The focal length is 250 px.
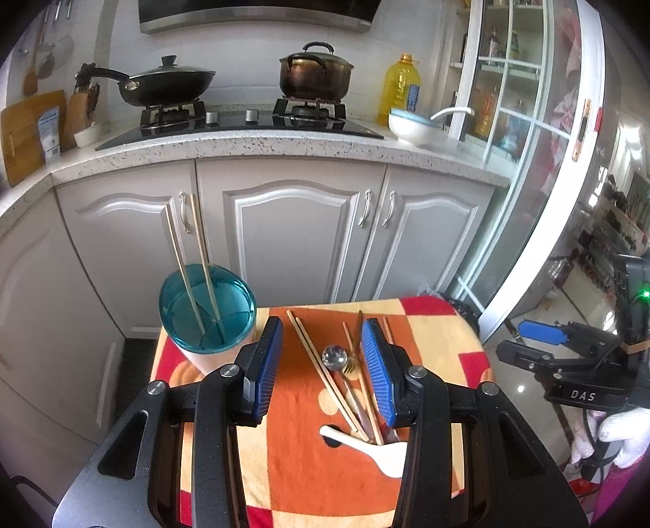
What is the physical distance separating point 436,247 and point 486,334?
0.403 m

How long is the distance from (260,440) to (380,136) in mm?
673

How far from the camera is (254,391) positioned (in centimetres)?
7.2

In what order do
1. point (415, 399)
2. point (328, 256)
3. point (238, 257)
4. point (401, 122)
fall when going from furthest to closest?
point (328, 256), point (238, 257), point (401, 122), point (415, 399)

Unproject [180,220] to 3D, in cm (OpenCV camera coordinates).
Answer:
(-33.8, -10.9, 52.7)

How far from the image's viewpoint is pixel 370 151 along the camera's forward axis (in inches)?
19.86

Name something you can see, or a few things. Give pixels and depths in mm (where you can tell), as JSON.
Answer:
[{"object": "metal spoon", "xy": [335, 357], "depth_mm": 362}, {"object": "small cloth-covered table", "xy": [292, 467], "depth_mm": 240}, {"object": "glass door", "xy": [528, 162]}, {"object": "teal-rimmed utensil cup", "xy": [207, 321], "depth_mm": 312}, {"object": "white ceramic spoon", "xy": [373, 451], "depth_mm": 260}]

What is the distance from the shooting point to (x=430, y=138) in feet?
1.808

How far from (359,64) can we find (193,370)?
3.821 ft

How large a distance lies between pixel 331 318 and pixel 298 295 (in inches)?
14.09

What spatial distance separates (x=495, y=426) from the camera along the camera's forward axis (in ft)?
0.163

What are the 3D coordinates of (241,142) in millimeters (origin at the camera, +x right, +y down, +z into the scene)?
(-157, -244, 435)

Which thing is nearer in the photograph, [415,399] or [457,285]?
[415,399]

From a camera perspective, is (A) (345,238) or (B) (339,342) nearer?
(B) (339,342)

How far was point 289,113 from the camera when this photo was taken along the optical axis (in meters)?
0.689

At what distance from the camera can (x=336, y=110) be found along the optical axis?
2.335 feet

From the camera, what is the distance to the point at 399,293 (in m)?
0.905

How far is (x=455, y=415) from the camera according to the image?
6.4cm
